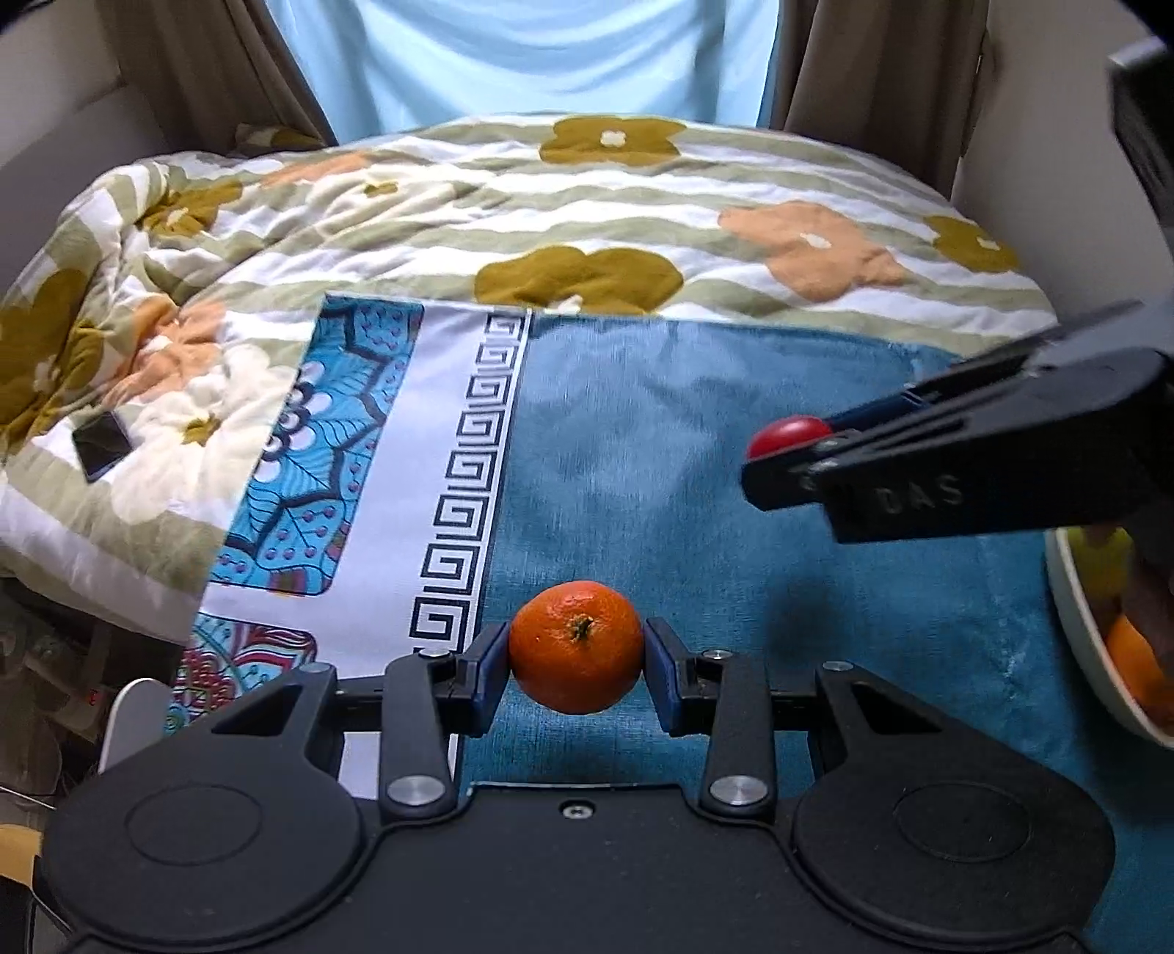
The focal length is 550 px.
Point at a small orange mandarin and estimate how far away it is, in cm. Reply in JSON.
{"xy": [577, 646], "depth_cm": 13.1}
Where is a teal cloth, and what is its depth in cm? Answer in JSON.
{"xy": [698, 456], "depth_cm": 24.3}
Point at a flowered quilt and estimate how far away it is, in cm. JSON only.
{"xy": [588, 221], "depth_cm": 70.4}
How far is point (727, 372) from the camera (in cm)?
27.3
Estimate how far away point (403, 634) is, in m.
0.198
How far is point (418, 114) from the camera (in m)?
1.146
